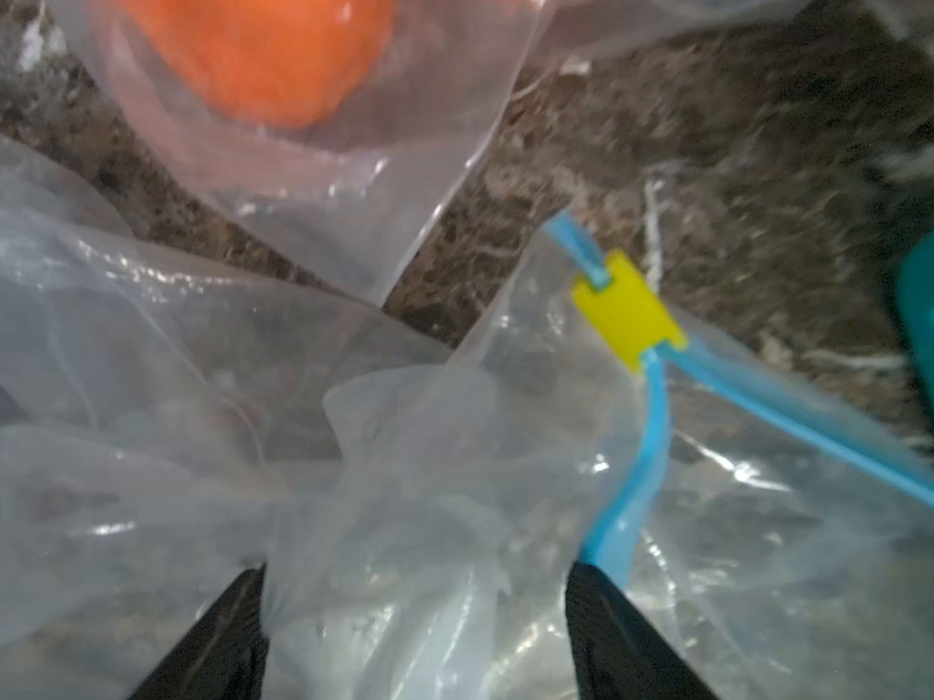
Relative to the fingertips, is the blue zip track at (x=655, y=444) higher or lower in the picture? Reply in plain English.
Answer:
The blue zip track at (x=655, y=444) is higher in the picture.
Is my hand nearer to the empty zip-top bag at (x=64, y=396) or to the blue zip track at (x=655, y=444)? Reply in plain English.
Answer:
It's the blue zip track.
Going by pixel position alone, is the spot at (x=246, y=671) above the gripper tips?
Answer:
No.
